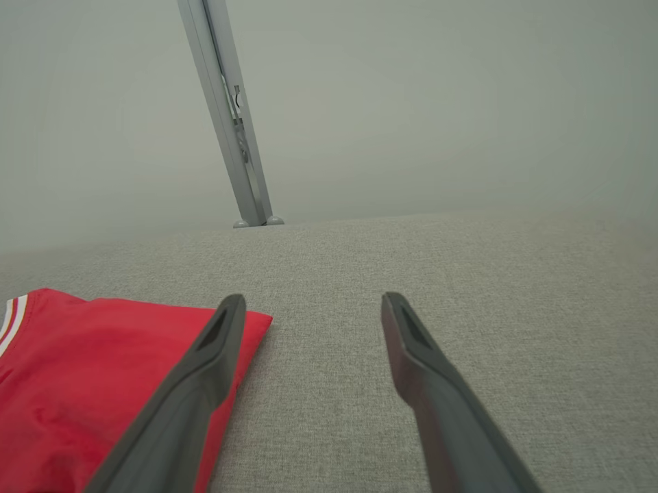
depth of the spot at pixel [111, 237]
[inches] Return JSON. Answer: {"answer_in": 31.2}
I'm trying to figure out if the spot at pixel [182, 208] or the spot at pixel [269, 344] is closer to the camera. Which? Return JSON. Answer: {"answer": "spot at pixel [269, 344]"}
Could you check which is nearer to the camera, the spot at pixel [593, 302] or the spot at pixel [221, 468]? Return JSON. Answer: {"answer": "spot at pixel [221, 468]"}
